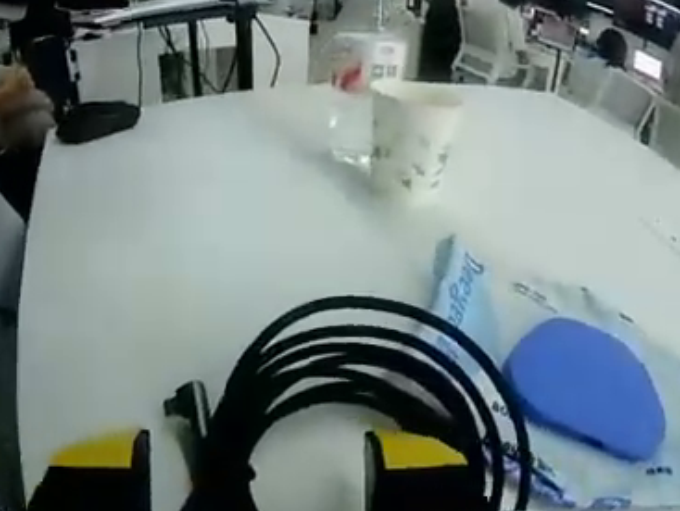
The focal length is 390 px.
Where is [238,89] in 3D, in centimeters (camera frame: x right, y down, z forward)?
(-21.0, -36.8, 78.5)

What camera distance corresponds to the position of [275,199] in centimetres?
27.7

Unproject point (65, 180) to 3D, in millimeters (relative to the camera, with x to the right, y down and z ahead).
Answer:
(-234, -69, 275)

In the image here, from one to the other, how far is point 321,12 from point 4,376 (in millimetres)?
6008

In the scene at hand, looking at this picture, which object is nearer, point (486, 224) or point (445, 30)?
point (486, 224)

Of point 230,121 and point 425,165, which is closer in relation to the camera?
point 425,165

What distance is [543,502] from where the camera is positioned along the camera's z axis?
0.124 metres

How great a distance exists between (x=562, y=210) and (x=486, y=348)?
23.0cm

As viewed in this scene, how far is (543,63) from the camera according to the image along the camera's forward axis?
2.905 meters

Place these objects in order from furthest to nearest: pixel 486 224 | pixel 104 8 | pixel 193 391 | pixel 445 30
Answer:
pixel 445 30, pixel 486 224, pixel 104 8, pixel 193 391

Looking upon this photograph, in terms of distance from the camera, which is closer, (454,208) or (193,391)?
(193,391)

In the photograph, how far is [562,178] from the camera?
1.324ft

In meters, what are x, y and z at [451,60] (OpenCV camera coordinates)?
(1.054, -1.695, 3.065)

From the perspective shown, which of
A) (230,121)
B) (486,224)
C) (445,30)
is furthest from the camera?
(445,30)

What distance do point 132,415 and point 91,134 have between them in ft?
1.107

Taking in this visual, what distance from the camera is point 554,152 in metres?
0.479

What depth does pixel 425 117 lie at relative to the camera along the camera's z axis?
0.816ft

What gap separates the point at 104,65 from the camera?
1376 mm

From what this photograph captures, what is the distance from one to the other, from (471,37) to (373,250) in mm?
3028

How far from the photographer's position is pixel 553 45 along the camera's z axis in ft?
9.076

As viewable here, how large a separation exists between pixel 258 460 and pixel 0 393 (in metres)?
0.139

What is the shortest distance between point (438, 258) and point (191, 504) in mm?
180

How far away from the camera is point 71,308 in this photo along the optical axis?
169mm
